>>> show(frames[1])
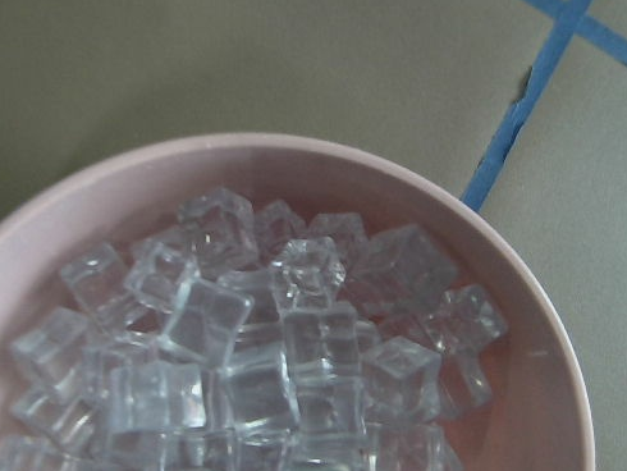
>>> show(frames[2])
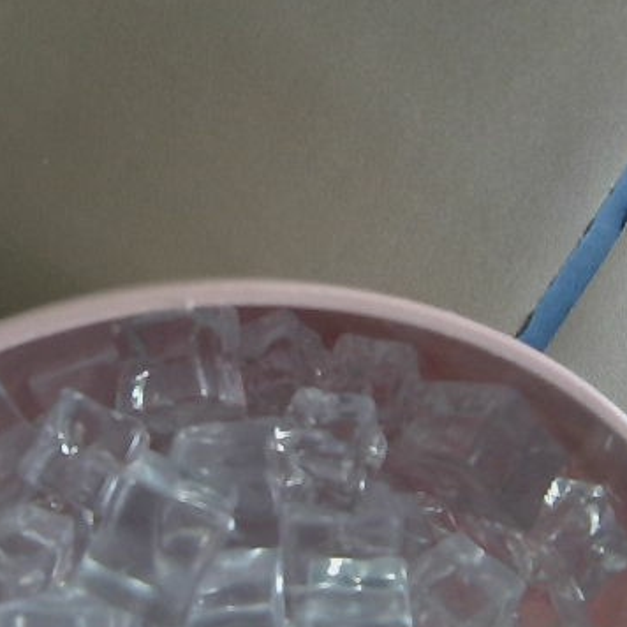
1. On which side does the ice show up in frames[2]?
left
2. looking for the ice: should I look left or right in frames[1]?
left
